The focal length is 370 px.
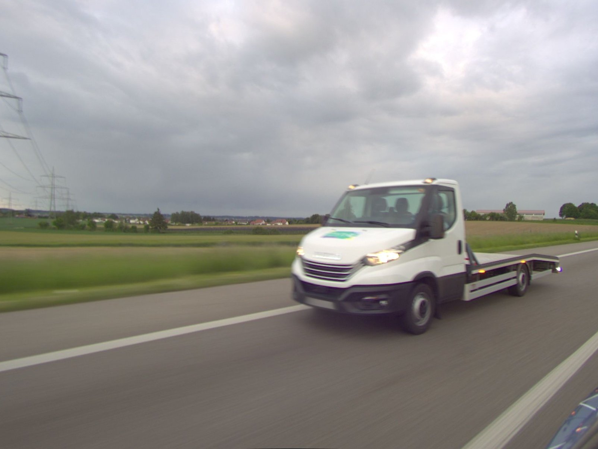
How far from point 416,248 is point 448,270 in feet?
2.89

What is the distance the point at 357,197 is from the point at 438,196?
1.68m

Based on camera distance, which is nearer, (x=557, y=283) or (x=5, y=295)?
(x=5, y=295)

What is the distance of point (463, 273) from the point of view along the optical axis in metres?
5.79

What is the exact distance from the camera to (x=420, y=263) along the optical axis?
5052 millimetres

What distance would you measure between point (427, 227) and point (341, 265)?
1.35 metres

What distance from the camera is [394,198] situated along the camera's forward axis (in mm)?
7118

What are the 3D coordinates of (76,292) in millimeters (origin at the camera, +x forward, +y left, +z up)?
(7518, 4536, -1331)

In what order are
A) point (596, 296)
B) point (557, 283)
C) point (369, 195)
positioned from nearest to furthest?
1. point (369, 195)
2. point (596, 296)
3. point (557, 283)

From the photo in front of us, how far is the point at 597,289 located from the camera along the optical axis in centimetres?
848

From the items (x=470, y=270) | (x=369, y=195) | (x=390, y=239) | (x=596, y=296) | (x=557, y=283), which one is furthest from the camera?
(x=557, y=283)

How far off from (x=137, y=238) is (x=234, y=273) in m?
75.0

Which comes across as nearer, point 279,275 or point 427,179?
point 427,179

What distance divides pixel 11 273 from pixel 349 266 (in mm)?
7646

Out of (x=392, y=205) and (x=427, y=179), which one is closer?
(x=427, y=179)

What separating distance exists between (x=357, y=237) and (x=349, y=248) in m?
0.21

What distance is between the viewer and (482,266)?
20.2ft

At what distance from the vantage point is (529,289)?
26.0 ft

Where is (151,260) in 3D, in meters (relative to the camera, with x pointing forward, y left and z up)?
(12.01, 4.78, -1.12)

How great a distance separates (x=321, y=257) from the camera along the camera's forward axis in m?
6.02

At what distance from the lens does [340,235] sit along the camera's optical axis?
19.3 feet

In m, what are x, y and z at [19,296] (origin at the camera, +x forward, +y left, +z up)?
(7.13, 5.40, -1.34)

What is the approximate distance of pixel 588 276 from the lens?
10.6 meters
